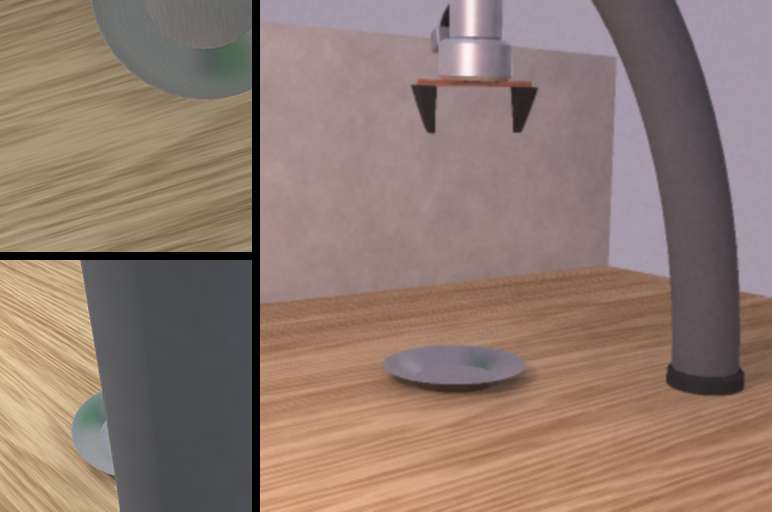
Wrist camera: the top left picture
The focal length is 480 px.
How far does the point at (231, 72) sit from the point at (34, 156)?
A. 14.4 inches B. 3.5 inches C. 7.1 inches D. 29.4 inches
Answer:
C
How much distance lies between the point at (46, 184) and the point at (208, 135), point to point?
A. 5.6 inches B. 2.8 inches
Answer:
A
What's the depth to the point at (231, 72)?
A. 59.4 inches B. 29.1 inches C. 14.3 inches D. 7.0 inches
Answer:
C
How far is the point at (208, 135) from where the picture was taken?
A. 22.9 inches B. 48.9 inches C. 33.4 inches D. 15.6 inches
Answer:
D
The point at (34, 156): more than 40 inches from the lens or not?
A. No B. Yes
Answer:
A
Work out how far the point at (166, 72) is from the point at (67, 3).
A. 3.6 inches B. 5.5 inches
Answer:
A
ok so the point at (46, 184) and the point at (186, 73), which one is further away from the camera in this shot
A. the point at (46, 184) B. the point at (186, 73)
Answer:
A
